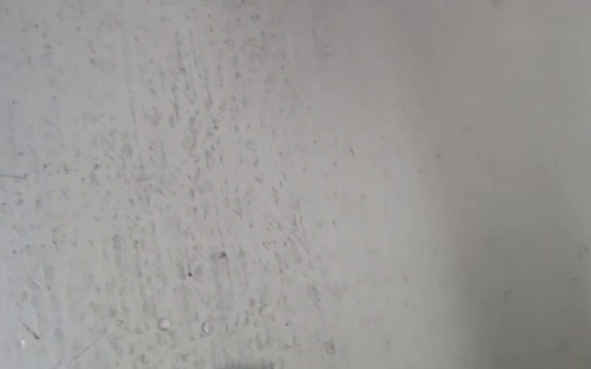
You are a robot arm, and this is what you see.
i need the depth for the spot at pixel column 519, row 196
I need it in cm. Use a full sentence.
The spot at pixel column 519, row 196 is at a depth of 16.5 centimeters.
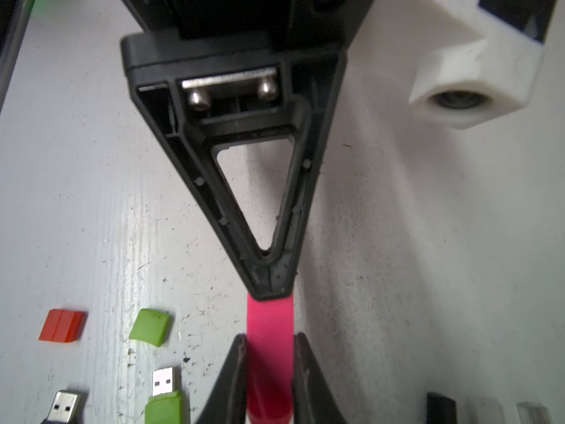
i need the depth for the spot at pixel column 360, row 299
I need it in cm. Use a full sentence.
The spot at pixel column 360, row 299 is at a depth of 17.4 centimeters.
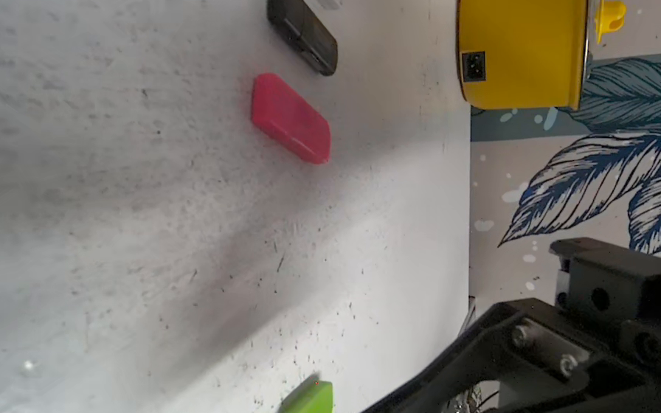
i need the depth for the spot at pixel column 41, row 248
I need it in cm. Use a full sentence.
The spot at pixel column 41, row 248 is at a depth of 11.1 centimeters.
